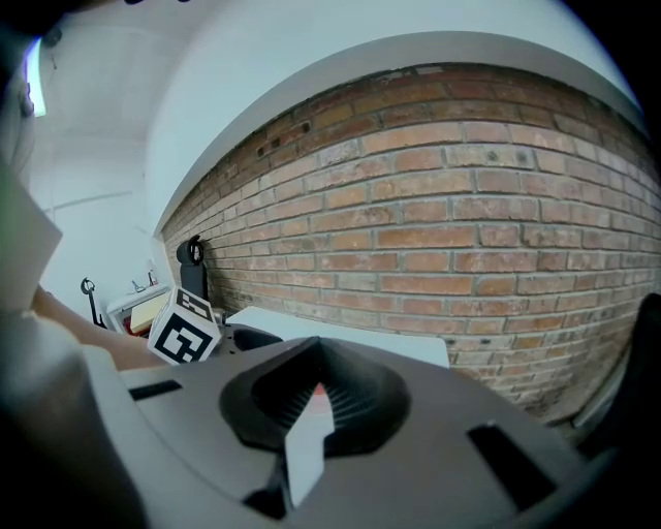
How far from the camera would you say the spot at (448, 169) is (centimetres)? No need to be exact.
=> 25 cm
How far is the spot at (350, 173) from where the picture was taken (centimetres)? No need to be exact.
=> 35 cm
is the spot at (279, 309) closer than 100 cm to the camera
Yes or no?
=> Yes
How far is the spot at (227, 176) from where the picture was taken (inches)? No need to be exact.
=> 22 in
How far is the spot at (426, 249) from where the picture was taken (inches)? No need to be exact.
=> 13 in
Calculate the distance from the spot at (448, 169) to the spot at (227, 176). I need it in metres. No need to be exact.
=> 0.77 m
